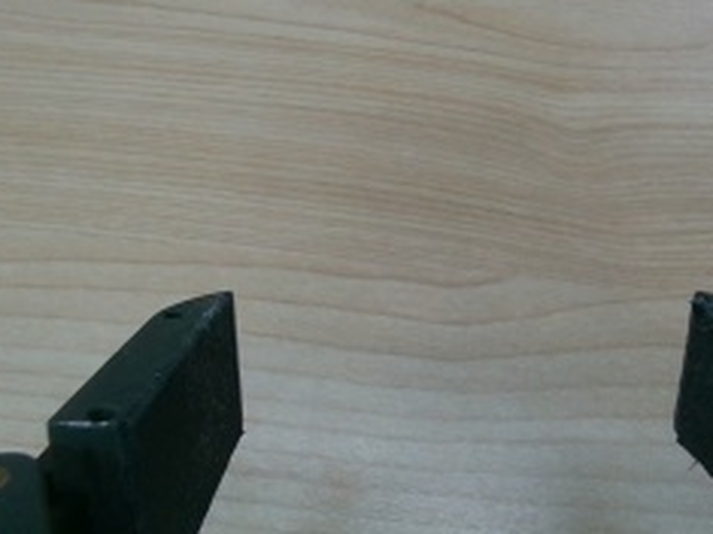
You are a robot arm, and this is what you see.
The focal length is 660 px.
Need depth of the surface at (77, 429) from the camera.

about 7 cm

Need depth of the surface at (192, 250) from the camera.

about 17 cm

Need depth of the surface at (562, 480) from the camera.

about 13 cm

